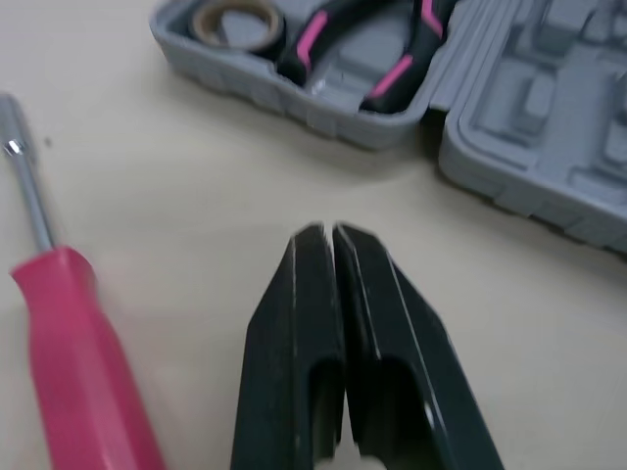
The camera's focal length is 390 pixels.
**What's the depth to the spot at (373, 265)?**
It's 2.8 in away.

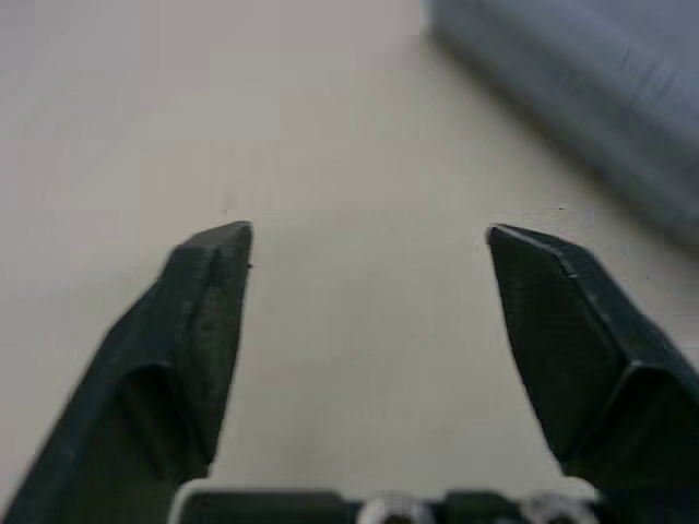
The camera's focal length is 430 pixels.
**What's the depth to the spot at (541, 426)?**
It's 3.0 in away.

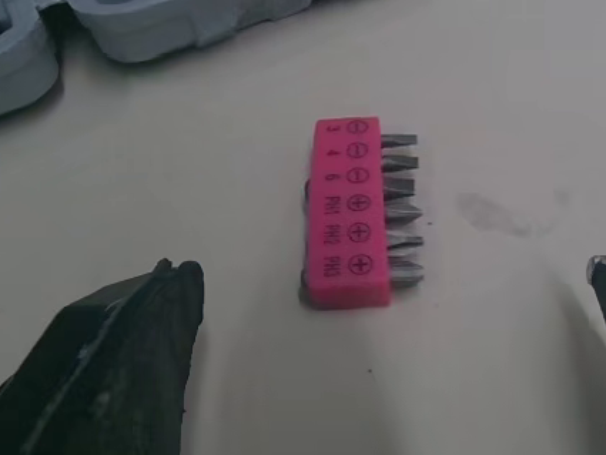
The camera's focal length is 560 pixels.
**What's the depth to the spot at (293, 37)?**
It's 7.0 in away.

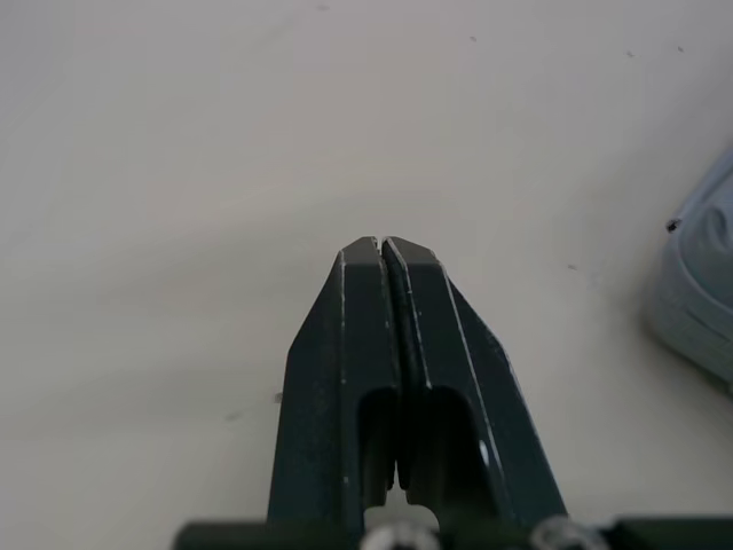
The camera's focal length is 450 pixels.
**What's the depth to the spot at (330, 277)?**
It's 2.9 in away.

